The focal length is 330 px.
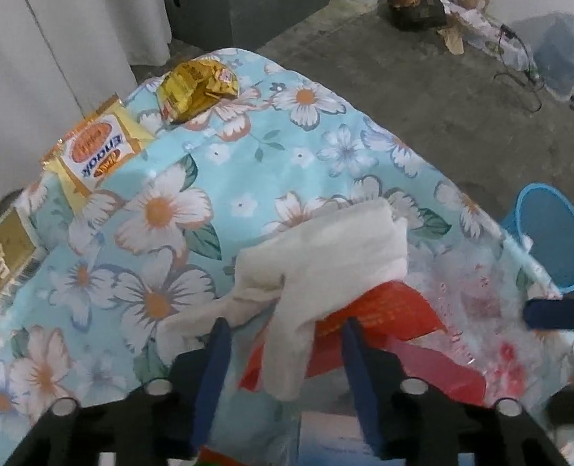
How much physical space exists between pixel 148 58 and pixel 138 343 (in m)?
1.09

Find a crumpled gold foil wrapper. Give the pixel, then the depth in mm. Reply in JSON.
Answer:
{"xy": [196, 86], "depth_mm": 245}

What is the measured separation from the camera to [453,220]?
0.22 m

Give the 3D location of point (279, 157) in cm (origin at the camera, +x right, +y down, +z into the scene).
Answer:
(-0.6, -5.5, 23.3)

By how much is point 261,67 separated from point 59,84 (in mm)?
779

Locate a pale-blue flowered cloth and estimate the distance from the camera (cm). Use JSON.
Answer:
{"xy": [158, 206], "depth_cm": 20.4}

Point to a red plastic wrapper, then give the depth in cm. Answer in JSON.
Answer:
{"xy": [382, 318], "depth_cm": 13.1}

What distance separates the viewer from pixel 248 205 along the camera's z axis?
0.712 ft

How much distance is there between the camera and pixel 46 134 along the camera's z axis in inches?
28.20

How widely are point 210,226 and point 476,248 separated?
0.629 feet

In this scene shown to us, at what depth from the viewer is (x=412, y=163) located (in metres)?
0.24

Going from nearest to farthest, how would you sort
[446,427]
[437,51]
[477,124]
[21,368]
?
1. [446,427]
2. [21,368]
3. [477,124]
4. [437,51]

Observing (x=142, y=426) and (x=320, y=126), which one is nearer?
(x=142, y=426)

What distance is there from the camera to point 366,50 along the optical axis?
3.335ft

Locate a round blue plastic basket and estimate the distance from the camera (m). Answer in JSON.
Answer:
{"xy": [548, 238], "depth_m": 0.641}

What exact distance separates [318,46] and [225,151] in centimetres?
99.9

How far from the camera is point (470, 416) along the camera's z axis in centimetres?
6.3

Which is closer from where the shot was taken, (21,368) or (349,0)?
(21,368)

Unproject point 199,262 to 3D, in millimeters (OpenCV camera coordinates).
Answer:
(-54, 18, 196)

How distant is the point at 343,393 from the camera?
17.7 centimetres

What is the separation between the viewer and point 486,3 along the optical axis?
3.394 feet

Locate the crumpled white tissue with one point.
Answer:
[329, 254]
